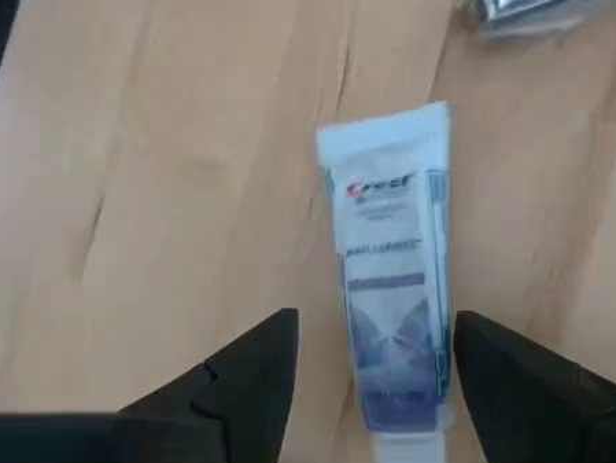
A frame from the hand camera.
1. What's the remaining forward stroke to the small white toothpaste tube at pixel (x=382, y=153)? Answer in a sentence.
Depth-wise, along the approach, the small white toothpaste tube at pixel (x=382, y=153) lies in front of the fingers by 0.9 cm.
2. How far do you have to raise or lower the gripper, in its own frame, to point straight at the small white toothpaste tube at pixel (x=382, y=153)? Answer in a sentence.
The up/down move of the end effector in its own frame that lines it up with the small white toothpaste tube at pixel (x=382, y=153) is 4.0 cm up.
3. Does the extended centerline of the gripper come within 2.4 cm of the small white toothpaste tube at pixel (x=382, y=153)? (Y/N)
N
